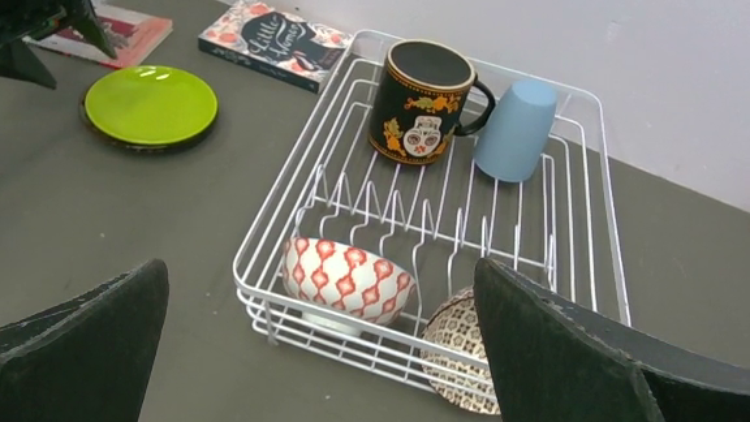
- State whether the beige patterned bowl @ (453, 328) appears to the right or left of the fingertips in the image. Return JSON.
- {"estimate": "right"}
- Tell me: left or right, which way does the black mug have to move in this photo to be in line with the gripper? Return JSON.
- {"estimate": "left"}
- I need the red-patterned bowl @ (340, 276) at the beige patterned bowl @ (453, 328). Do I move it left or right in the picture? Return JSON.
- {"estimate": "right"}
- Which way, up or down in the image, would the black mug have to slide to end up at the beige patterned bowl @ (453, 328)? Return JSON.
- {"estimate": "down"}
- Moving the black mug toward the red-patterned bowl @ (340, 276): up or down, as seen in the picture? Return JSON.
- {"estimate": "down"}
